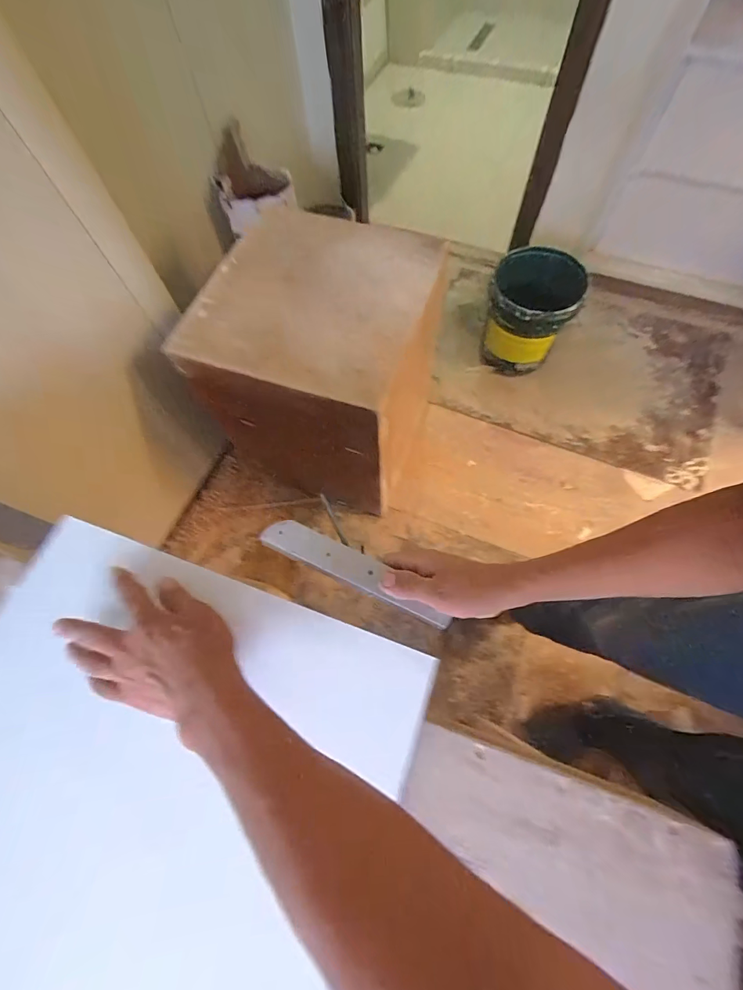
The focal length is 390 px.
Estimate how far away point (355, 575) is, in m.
0.396
